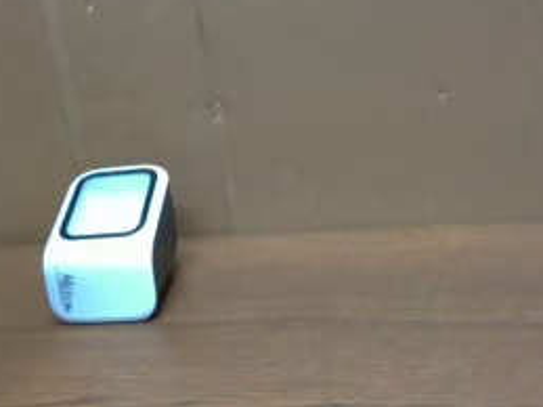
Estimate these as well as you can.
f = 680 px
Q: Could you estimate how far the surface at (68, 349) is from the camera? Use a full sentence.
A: Measured from the camera, the surface at (68, 349) is 0.489 m away.
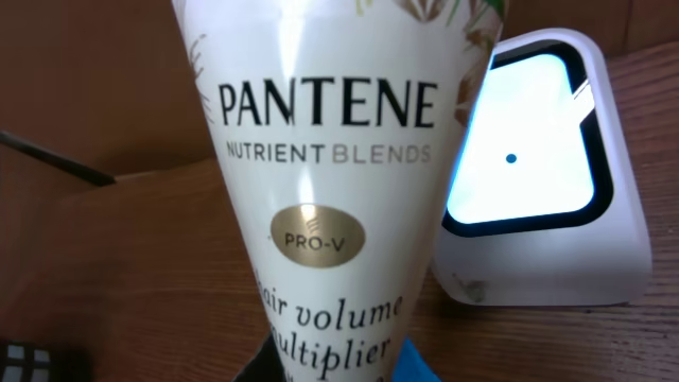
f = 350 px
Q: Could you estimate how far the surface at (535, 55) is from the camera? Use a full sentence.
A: Measured from the camera, the surface at (535, 55) is 0.159 m away.
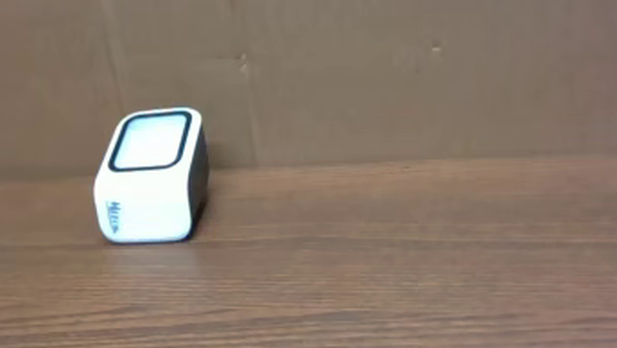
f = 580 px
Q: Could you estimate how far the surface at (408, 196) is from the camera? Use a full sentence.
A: Measured from the camera, the surface at (408, 196) is 0.559 m away.
